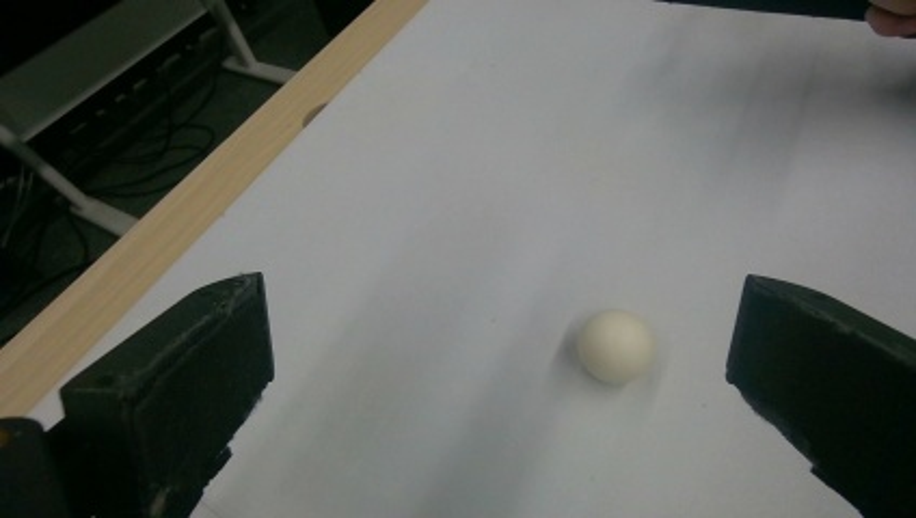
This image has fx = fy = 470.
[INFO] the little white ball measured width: 3.8 cm
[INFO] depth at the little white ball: 24.0 cm
